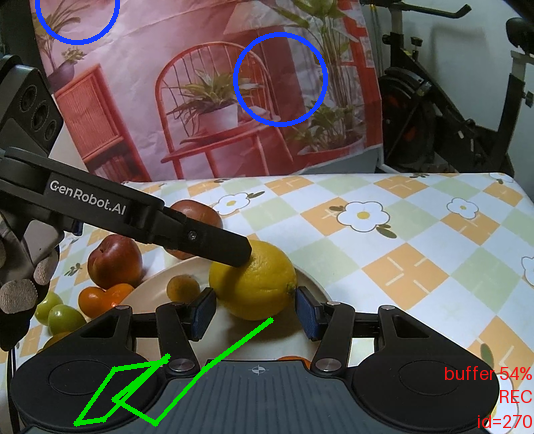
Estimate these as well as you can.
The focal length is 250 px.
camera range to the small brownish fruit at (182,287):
19.7 centimeters.
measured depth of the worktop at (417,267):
17.3 centimeters.
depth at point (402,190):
26.1 centimeters.
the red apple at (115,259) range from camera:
22.3 centimeters.
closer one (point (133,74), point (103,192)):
Point (103,192).
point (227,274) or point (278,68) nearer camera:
Point (227,274).
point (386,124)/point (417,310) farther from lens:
Point (386,124).
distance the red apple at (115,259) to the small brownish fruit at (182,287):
8.7 centimeters.
